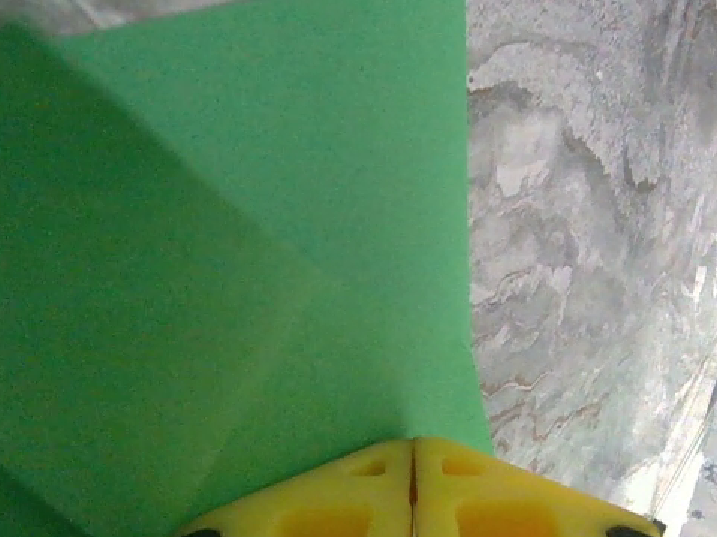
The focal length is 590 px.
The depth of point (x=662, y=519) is 477mm.
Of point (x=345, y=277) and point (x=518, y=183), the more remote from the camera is point (x=518, y=183).
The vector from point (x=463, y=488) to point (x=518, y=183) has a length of 57mm.
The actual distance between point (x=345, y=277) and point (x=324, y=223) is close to 9mm.
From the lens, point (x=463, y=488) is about 72mm away.
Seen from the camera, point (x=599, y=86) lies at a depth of 121mm.
